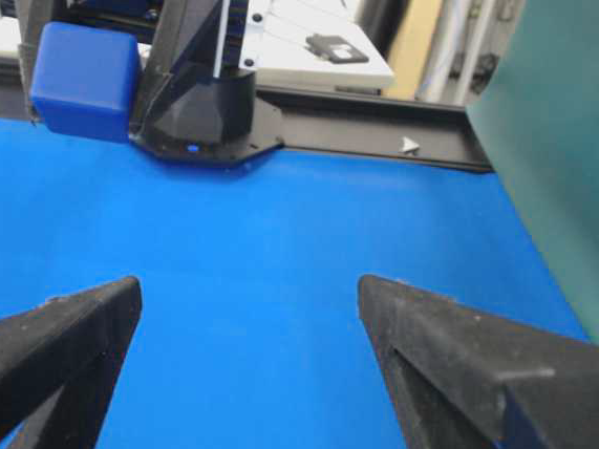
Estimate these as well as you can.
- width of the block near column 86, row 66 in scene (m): 0.040
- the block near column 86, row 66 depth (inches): 11.0
